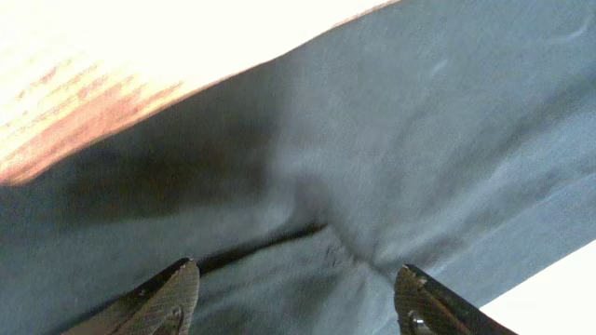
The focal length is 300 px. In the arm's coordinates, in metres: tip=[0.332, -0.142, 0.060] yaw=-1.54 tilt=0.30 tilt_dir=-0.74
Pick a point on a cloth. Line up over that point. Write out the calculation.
Cloth: pixel (404, 136)
Spot straight below the gripper: (270, 200)
Error right in the image ≈ 0.075 m
Error up in the image ≈ 0.034 m
Image right, in the arm's axes = (cos(yaw), sin(yaw)) = (cos(-1.54), sin(-1.54)) = (0.031, -1.000)
Image up, in the arm's axes = (-sin(yaw), cos(yaw)) = (1.000, 0.031)
Move = error right × image right + error up × image up = 0.075 × (0.031, -1.000) + 0.034 × (1.000, 0.031) = (0.036, -0.074) m
Target = tip + move = (0.332, -0.142) + (0.036, -0.074) = (0.368, -0.216) m
Length of the move = √(0.036² + (-0.074)²) = 0.082 m
Lined up already (within 0.02 m)? 0.082 ≥ 0.02, so no
